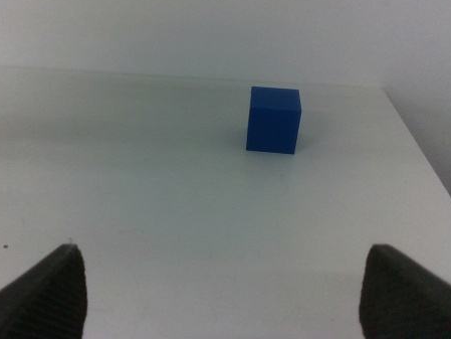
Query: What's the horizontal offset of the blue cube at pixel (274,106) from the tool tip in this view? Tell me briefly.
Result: It comes to 6.5cm to the right.
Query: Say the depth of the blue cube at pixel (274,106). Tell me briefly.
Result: 44.4cm.
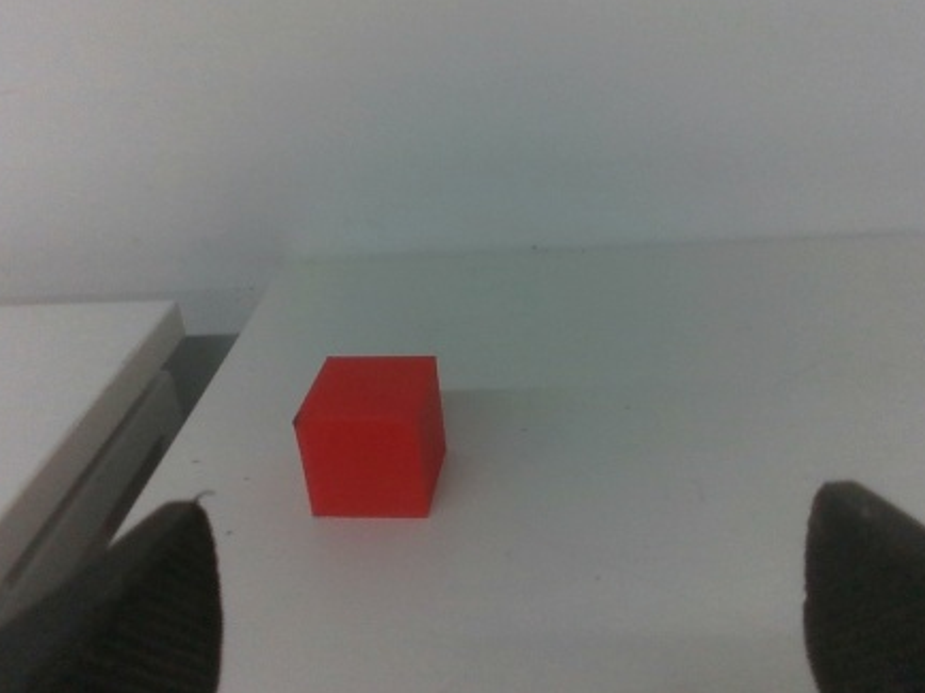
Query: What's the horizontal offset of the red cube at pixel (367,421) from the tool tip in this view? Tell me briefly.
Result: It comes to 4.9cm to the left.
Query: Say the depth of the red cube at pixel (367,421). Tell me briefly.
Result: 39.3cm.
